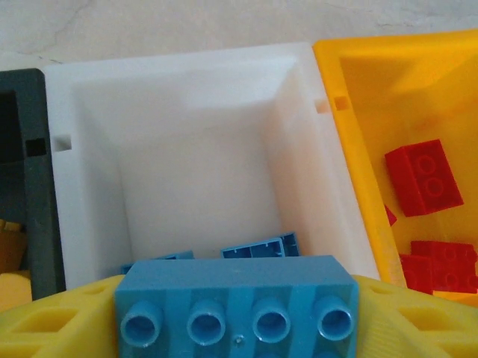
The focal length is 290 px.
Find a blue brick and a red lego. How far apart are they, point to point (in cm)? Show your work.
Blue brick: pixel (289, 307), depth ≈ 7.2 cm
Red lego: pixel (423, 183), depth ≈ 19.8 cm
Gap in the image plane ≈ 11.9 cm
Depth gap = 19.8 - 7.2 = 12.6 cm
Straight-line distance = √(gap in the image plane² + depth gap²) = √(11.9² + 12.6²) = 17.3 cm
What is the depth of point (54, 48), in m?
0.20
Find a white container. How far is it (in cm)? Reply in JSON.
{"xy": [203, 153], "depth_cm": 19.8}
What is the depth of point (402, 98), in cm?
22.1
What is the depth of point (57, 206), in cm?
10.9
